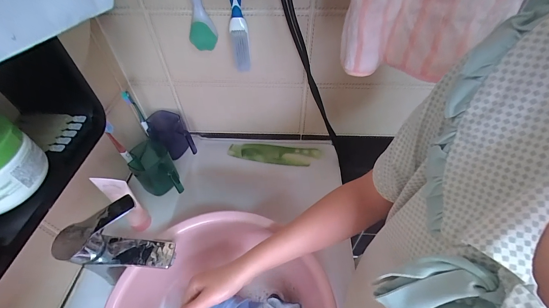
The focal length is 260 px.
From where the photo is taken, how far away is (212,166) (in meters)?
0.658

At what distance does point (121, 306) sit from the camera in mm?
411

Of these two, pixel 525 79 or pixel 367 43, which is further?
pixel 367 43

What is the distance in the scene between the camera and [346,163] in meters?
0.765

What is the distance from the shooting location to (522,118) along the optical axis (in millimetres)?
169

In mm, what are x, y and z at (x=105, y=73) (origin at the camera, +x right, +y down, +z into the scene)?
(-348, -165, 525)

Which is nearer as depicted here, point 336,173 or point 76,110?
point 76,110

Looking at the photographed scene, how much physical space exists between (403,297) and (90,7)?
35.1cm

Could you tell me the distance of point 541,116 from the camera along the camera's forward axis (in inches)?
6.35

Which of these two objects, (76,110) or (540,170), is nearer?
(540,170)

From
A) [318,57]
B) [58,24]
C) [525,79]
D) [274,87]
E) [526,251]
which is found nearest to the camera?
[526,251]

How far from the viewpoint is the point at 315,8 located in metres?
0.445

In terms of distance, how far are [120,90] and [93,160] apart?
0.527ft

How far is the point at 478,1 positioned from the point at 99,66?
60.9cm

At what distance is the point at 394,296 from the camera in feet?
0.694

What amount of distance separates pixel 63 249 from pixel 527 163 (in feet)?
1.628

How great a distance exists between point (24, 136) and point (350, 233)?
0.413 meters

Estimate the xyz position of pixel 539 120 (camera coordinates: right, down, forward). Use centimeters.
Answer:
(16.8, -2.1, 16.2)

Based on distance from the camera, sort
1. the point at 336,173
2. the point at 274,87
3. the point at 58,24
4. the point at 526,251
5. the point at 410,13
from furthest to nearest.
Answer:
the point at 336,173 → the point at 274,87 → the point at 410,13 → the point at 58,24 → the point at 526,251

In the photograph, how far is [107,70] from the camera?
52.7 cm

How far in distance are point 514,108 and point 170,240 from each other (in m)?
0.454

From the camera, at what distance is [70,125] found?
32.3cm

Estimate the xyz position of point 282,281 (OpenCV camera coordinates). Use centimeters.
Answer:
(1.6, 26.0, 52.0)
